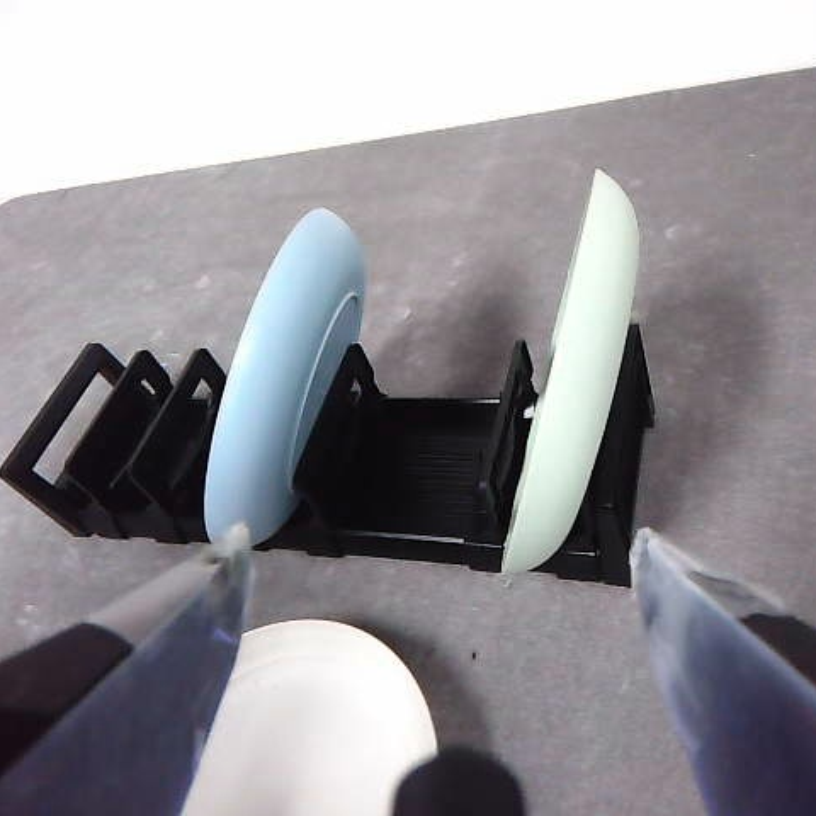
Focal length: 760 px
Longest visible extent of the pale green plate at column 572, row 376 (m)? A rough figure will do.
0.17

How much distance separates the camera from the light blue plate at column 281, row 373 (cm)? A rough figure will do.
35

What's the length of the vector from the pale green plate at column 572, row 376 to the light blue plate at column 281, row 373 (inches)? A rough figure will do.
6

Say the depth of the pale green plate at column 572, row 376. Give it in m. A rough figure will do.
0.29

